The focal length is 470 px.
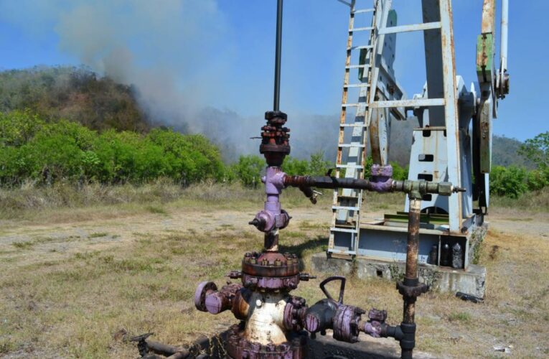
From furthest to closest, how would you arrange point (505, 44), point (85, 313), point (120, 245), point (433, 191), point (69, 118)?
point (69, 118) > point (120, 245) > point (505, 44) > point (85, 313) > point (433, 191)

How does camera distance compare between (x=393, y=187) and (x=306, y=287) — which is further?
(x=306, y=287)

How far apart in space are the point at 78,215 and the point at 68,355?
30.5 feet

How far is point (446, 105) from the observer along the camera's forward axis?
5.83 meters

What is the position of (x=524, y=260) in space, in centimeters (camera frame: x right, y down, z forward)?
(436, 142, 817)

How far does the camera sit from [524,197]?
808 inches

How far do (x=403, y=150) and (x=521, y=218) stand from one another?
4494 cm

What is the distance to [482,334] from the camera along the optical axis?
4.45 metres

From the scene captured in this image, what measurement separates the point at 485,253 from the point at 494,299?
3279mm

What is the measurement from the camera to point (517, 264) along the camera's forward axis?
7844 millimetres

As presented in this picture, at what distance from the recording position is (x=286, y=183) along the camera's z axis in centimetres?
280

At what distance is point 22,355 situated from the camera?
3641mm

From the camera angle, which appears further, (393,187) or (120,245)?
(120,245)

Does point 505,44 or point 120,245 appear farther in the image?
point 120,245

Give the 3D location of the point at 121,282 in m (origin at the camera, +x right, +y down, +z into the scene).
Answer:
(-1.92, 1.29, 5.89)

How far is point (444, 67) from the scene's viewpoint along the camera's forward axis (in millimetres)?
5832

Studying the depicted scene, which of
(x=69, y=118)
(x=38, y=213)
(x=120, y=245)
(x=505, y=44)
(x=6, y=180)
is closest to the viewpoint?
(x=505, y=44)

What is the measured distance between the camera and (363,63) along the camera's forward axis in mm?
6754

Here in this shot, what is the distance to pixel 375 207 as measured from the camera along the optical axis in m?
18.3

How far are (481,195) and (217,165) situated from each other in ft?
53.3

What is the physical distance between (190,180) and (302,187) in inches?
766

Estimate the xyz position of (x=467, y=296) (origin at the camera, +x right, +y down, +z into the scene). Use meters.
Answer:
(2.25, 1.36, 5.47)

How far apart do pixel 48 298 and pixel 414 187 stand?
14.5 ft
